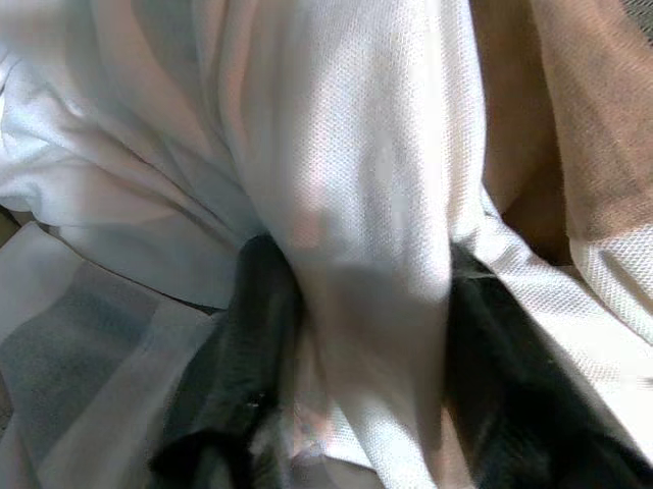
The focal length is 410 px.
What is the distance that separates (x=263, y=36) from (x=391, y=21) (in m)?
0.022

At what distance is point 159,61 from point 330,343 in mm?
72

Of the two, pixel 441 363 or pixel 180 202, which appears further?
pixel 180 202

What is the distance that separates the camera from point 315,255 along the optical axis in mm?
76

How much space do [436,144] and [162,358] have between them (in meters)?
0.077

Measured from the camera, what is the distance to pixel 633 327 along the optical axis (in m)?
0.085

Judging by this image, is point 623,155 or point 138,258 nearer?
point 623,155

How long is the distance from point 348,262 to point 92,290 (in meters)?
0.076

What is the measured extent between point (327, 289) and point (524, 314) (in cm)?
3.5

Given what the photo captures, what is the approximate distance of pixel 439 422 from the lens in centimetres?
7.8

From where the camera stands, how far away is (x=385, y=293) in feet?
0.244

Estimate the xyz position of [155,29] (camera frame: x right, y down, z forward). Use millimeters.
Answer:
(-37, -46, 89)

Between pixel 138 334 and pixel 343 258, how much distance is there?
6.2 cm

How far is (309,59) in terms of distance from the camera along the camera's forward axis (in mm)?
68

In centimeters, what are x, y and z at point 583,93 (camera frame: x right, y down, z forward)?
(4.6, -2.6, 7.3)

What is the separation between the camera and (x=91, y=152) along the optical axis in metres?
0.110

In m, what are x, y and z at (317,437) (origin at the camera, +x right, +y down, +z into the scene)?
(-0.002, 0.043, 0.090)

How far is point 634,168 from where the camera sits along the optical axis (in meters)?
0.074

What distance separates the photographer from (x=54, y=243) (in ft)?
0.383

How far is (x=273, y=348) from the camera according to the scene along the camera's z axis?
62mm
